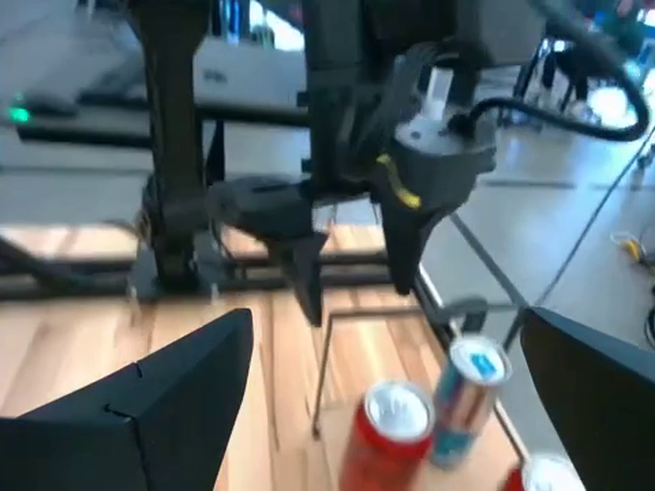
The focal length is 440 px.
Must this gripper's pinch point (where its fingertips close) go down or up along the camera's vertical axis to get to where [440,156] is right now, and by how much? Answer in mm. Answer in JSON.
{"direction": "up", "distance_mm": 63}

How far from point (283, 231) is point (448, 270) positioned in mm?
2102

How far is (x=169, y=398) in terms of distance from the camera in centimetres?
6.8

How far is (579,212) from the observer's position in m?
2.954

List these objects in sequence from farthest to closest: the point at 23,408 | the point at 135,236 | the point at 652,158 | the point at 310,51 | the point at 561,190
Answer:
the point at 652,158
the point at 561,190
the point at 135,236
the point at 23,408
the point at 310,51

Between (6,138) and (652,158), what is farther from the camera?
(652,158)

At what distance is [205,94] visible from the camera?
0.951 meters

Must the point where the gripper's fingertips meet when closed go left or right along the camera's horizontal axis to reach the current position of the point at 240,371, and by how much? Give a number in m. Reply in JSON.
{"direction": "left", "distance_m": 0.035}

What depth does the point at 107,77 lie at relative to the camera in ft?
3.757

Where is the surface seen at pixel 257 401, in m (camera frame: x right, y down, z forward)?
(-0.081, 0.182, 0.517)

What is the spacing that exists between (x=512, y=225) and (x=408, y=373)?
2.385 meters

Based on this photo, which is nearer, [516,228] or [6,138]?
[516,228]

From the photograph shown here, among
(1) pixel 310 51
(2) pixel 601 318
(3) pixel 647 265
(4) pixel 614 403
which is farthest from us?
(3) pixel 647 265

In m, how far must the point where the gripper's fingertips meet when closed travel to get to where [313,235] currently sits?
0.143

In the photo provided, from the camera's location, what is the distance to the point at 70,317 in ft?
1.953

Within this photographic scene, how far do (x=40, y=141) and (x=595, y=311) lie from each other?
2281 millimetres

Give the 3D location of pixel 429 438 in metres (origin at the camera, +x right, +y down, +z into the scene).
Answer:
(0.076, 0.144, 0.322)

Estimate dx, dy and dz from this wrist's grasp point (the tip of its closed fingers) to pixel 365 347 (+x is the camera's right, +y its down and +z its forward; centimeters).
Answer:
(3.6, 12.1, 49.5)

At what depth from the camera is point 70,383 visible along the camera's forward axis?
513mm

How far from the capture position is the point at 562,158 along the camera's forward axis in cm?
378.2

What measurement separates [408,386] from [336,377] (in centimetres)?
22.1

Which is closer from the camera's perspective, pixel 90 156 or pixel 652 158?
pixel 90 156

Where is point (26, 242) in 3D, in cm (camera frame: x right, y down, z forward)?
(-47.1, -0.5, 71.1)

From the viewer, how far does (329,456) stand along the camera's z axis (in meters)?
0.424

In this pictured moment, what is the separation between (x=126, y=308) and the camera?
2.032 ft

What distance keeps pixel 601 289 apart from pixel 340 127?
2.458 metres

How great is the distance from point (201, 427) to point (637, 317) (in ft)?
8.293
